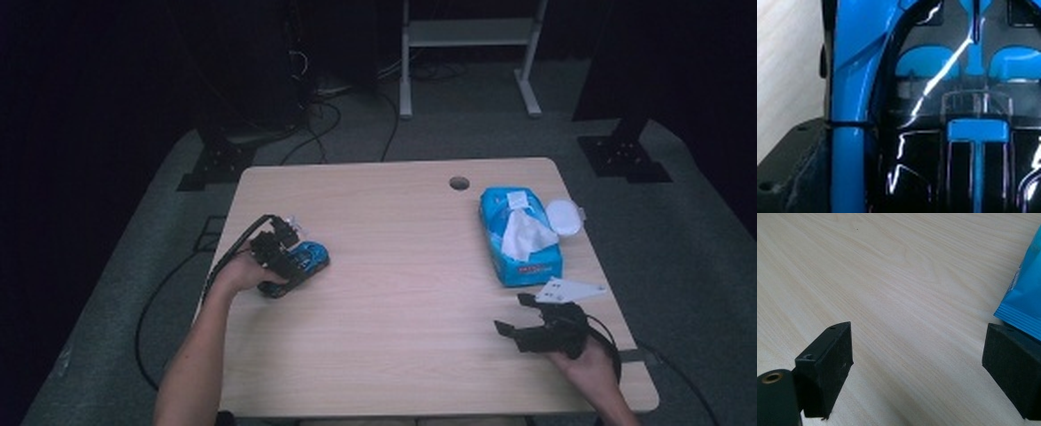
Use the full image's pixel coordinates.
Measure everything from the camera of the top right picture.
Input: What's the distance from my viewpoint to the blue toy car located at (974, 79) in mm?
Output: 73
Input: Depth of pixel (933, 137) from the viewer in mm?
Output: 73
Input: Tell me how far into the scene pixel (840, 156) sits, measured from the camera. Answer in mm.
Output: 79
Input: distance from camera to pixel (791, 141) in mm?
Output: 78
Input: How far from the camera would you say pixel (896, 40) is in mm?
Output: 77
